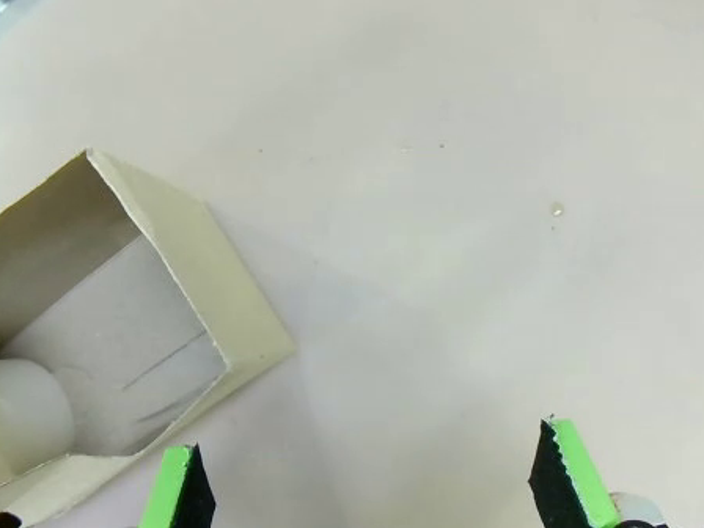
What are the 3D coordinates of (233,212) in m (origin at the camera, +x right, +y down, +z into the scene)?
(-0.053, -0.023, 0.253)

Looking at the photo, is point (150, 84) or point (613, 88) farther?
point (150, 84)

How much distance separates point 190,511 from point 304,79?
0.20m

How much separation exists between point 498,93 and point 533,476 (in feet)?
0.57

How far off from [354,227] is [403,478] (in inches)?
4.32

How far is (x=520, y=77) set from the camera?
24.5cm

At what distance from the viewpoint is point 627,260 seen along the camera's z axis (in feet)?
0.75

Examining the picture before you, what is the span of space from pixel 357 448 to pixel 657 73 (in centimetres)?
22.5

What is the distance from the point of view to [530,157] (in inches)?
9.46

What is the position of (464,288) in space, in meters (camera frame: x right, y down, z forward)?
(0.047, 0.010, 0.236)

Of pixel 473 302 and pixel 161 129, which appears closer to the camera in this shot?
pixel 473 302

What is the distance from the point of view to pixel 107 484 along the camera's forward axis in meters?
0.24

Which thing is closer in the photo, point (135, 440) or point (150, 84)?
point (135, 440)

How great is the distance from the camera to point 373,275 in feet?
0.79

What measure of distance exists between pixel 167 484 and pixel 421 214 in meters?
0.16

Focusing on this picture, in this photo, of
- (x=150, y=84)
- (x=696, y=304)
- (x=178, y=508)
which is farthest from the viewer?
(x=150, y=84)

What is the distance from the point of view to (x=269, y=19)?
26.4 centimetres

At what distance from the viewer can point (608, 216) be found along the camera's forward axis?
9.17 inches

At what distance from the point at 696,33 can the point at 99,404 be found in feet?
1.15

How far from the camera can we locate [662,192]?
0.23 m

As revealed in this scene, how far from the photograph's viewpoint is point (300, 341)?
0.24m

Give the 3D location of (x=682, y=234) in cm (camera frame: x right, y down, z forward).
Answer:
(14.9, -1.5, 22.8)

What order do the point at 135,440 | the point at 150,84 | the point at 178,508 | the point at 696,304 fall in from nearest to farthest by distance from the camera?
the point at 178,508 < the point at 696,304 < the point at 135,440 < the point at 150,84
